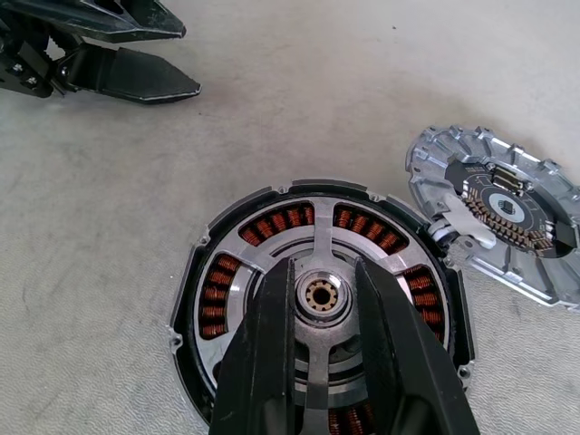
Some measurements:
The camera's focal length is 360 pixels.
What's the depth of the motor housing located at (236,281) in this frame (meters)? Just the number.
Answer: 0.101
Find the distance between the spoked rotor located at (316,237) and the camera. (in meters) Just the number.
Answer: 0.104
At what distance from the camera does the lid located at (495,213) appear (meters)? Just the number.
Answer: 0.135
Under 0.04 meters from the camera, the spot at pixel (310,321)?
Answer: nope
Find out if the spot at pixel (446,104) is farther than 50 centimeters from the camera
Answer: nope
